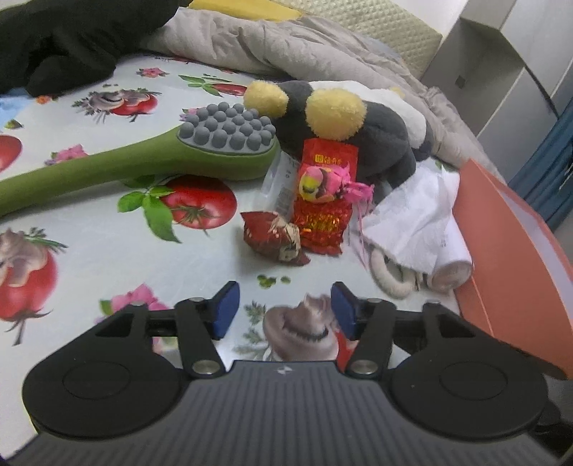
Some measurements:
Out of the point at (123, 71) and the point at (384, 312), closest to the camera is the point at (384, 312).
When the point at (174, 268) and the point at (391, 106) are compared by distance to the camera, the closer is the point at (174, 268).
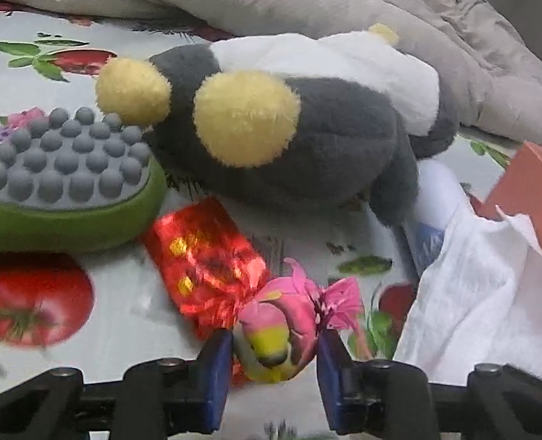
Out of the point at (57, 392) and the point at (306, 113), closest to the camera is the point at (57, 392).
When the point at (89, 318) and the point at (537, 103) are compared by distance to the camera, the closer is the point at (89, 318).
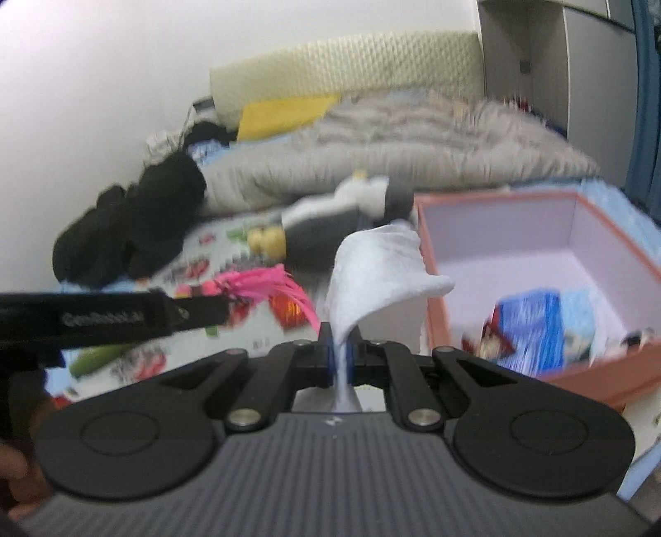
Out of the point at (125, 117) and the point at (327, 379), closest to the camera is the point at (327, 379).
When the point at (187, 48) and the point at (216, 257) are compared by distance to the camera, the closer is the point at (216, 257).
